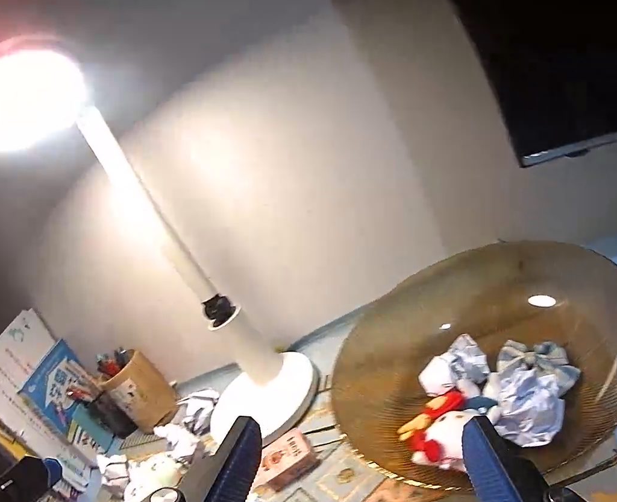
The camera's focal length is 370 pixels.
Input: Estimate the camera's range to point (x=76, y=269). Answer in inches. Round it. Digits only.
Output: 22
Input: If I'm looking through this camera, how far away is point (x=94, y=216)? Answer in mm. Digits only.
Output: 503
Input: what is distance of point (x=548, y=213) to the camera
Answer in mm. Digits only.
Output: 391
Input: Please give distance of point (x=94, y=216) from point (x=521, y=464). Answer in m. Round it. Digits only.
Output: 0.59
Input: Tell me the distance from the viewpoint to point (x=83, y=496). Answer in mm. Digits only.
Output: 479
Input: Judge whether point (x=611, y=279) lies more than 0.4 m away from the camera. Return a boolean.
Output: False
